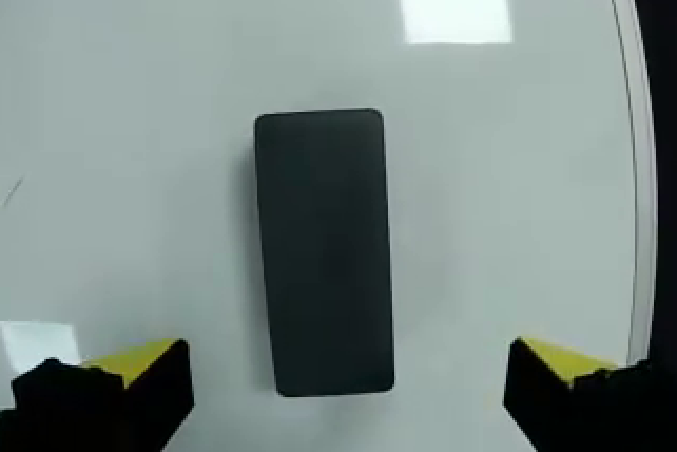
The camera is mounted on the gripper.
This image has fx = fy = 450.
A grasp on the eraser requires a jaw opening of about 4.5cm.
Along the camera's viewing axis, the eraser is 15.7cm out.
